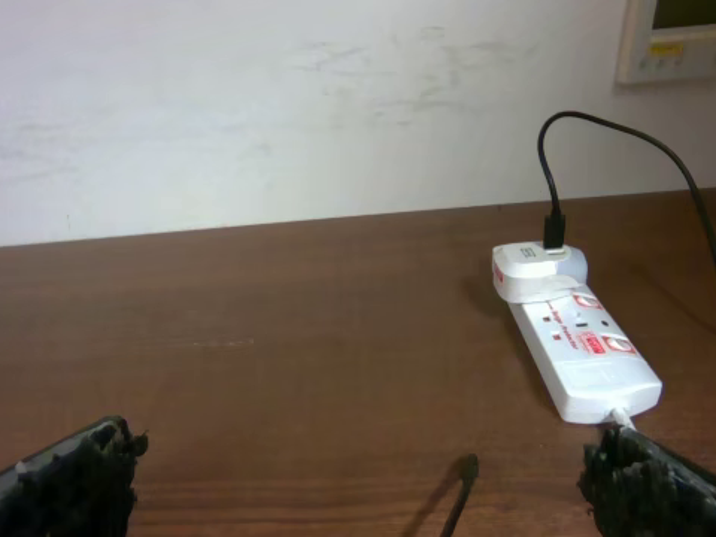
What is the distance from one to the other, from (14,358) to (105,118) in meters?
0.287

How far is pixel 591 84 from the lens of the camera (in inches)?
21.81

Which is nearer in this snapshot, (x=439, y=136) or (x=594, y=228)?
(x=594, y=228)

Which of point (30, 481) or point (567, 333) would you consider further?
point (567, 333)

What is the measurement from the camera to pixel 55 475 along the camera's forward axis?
0.073m

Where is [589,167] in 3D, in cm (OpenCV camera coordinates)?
(29.4, -12.7, 60.3)

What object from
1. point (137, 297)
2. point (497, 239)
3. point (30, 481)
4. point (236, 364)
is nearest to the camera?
point (30, 481)

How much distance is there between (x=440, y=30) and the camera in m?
0.526

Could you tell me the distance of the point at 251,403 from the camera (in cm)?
34.9

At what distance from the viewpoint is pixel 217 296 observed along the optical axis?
1.587 feet

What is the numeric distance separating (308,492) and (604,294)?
12.17 inches

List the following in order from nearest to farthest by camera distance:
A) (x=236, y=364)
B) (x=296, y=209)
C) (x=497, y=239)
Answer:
(x=236, y=364) → (x=497, y=239) → (x=296, y=209)

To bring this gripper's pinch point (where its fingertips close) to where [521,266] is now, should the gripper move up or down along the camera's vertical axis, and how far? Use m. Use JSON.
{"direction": "up", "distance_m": 0.036}

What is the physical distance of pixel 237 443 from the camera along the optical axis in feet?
1.040

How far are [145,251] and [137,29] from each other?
24.7 centimetres

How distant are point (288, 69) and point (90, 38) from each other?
0.212 metres

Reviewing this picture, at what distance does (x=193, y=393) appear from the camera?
0.364 m

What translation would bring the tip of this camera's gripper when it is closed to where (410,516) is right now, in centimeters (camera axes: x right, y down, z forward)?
(2.7, 10.1, 16.8)

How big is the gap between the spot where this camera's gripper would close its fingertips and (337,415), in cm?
24.6

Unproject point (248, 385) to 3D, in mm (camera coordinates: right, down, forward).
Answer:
(-82, 88, 365)

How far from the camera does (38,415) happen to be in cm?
35.7

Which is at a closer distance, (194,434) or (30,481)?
(30,481)

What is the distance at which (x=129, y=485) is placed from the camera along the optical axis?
95 millimetres

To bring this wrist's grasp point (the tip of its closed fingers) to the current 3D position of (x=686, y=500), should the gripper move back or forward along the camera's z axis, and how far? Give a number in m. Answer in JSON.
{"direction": "back", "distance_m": 0.027}

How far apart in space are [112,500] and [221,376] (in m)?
0.297

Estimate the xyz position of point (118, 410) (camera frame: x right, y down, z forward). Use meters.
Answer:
(-0.173, 0.103, 0.354)

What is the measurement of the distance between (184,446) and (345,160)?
38.3 cm
